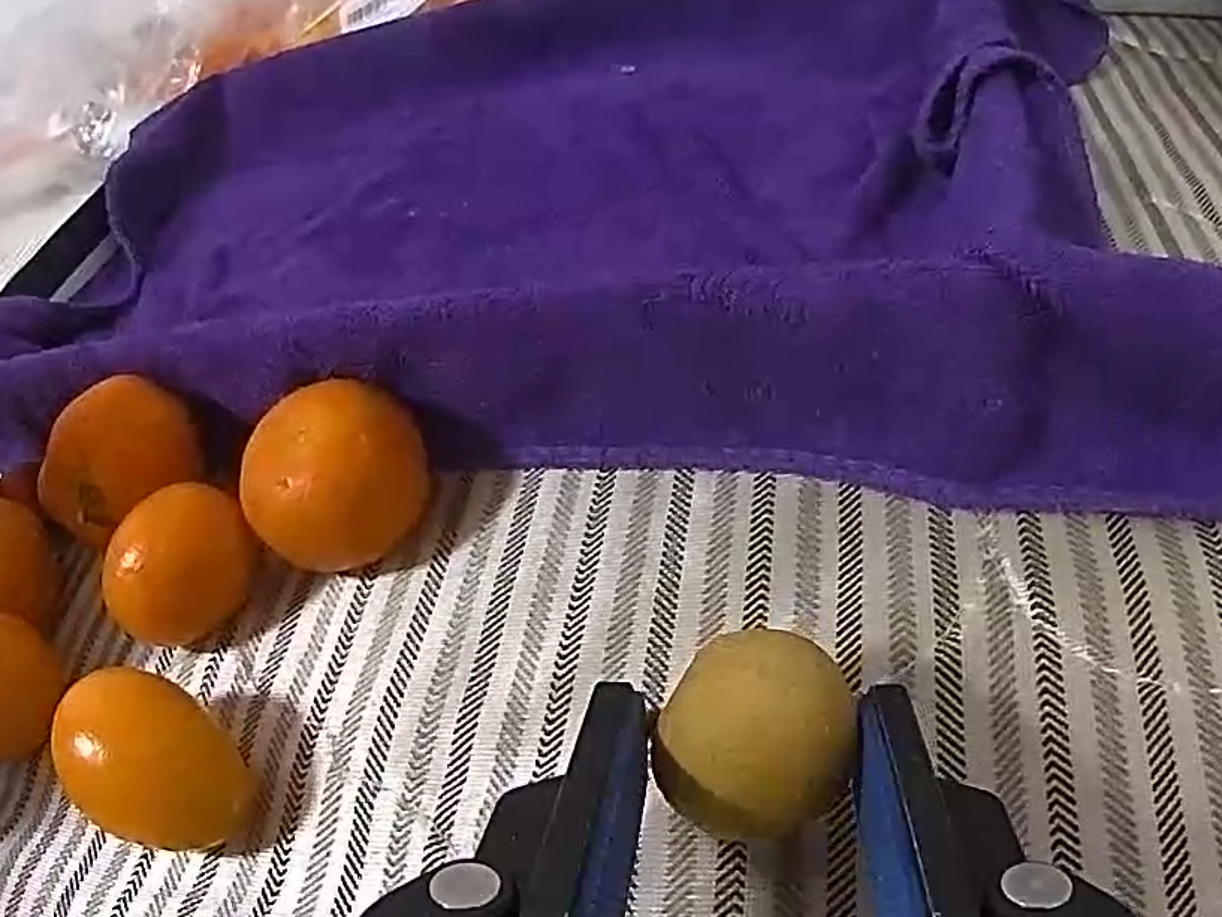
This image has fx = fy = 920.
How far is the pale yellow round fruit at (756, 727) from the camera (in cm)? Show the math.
Physical size ≈ 2.6 cm
Edge pixels: (756, 627), (756, 838)
Size in pixels = 838 − 627 = 211 px
Distance = focal length × physical size ÷ size in pixels = 920 × 2.6 ÷ 211 = 11.3 cm
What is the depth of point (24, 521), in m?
0.173
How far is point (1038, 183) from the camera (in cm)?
16.3
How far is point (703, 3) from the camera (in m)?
0.292
